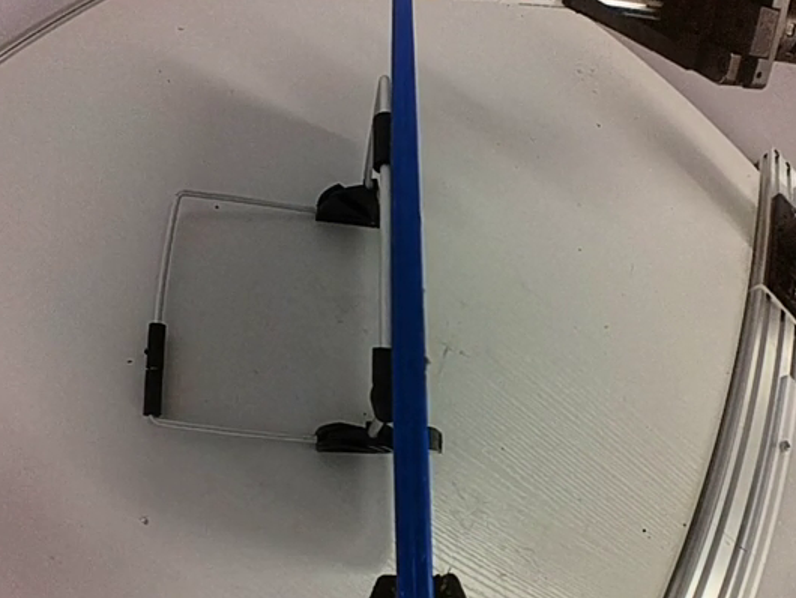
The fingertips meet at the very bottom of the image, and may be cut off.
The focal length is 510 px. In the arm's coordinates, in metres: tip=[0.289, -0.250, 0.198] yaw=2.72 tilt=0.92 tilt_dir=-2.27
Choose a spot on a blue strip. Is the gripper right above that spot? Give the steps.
Blue strip: pixel (410, 404)
Spot straight below the gripper: (308, 562)
Error right in the image ≈ -0.010 m (as if seen from straight overhead; perspective puts the point's pixel right of the landing spot)
Error up in the image ≈ 0.032 m
Image right, in the arm's axes = (cos(yaw), sin(yaw)) = (cos(2.72), sin(2.72)) = (-0.912, 0.409)
Image up, in the arm's axes = (-sin(yaw), cos(yaw)) = (-0.409, -0.912)
Move = error right × image right + error up × image up = -0.010 × (-0.912, 0.409) + 0.032 × (-0.409, -0.912) = (-0.004, -0.033) m
Target = tip + move = (0.289, -0.250) + (-0.004, -0.033) = (0.285, -0.283) m
Length of the move = √((-0.004)² + (-0.033)²) = 0.033 m
Lined up (within 0.02 m)? 0.033 ≥ 0.02, so no
